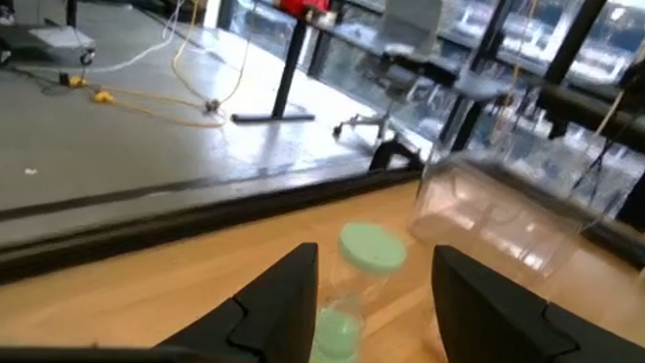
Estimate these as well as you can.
1. Which of these two is further from the camera: the spot at (341, 116), the spot at (160, 154)?
The spot at (341, 116) lies farther out.
2. Which of these two is further from the camera: the spot at (423, 193), the spot at (363, 265)?
The spot at (423, 193) lies farther out.
3. Which of these two is further from the camera: the spot at (86, 310), the spot at (68, 206)?
The spot at (68, 206) lies farther out.
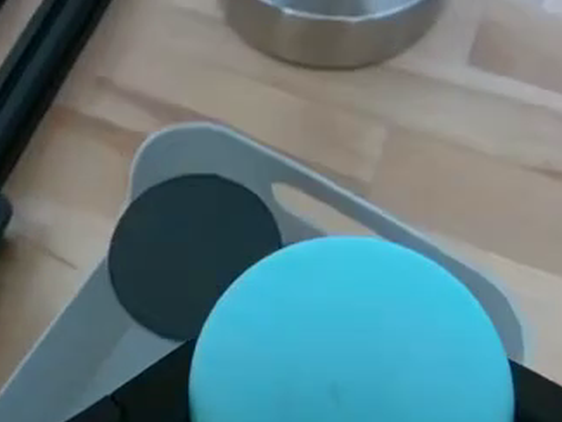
4. Which of these two is further from the camera: the spot at (374, 111), the spot at (505, 313)?
The spot at (374, 111) lies farther out.
5. Which of these two is further from the camera: the spot at (287, 165), the spot at (52, 199)?
The spot at (52, 199) lies farther out.
6. Which of these two is further from the camera: the spot at (268, 350), the spot at (146, 355)?
The spot at (146, 355) lies farther out.
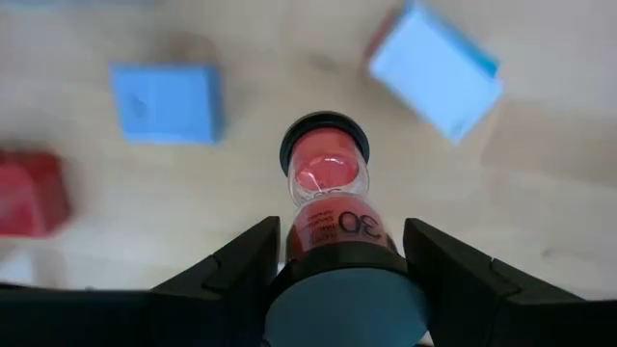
7. Which of these two is further from the camera: the spot at (396, 318), the spot at (526, 250)?
The spot at (526, 250) lies farther out.
8. Which of these two is further from the camera: the spot at (45, 273), the spot at (512, 107)?
The spot at (45, 273) lies farther out.
9. Which of these two is further from the camera: the spot at (395, 213), the spot at (294, 95)?
The spot at (395, 213) lies farther out.
